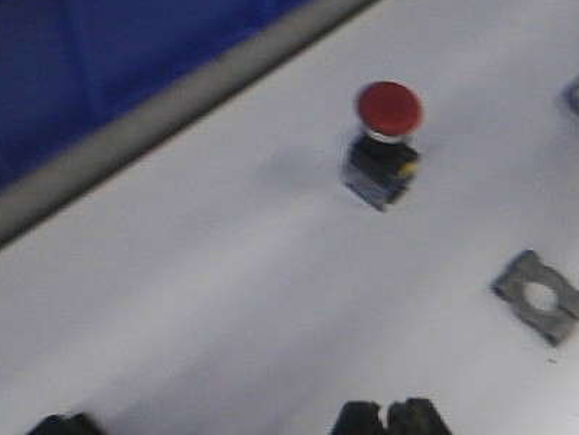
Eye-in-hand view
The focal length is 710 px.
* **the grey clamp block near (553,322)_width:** 5.3 centimeters
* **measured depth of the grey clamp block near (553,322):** 42.5 centimeters
